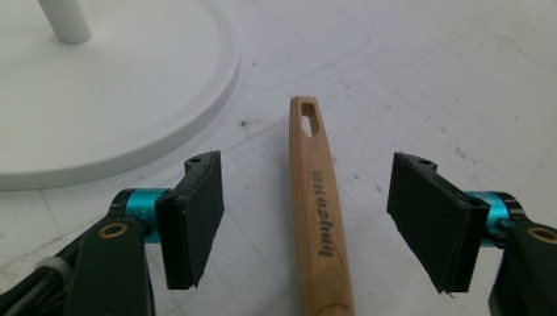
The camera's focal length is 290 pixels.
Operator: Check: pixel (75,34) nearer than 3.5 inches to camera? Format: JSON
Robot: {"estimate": false}
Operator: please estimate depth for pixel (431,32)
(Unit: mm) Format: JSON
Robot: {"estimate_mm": 282}
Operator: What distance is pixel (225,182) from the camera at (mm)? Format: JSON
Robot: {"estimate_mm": 153}
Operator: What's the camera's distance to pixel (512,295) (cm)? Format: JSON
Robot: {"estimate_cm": 6.5}
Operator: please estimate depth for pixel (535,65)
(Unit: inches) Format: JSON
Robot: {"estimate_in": 10.9}
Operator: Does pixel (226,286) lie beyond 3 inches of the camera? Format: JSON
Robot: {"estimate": true}
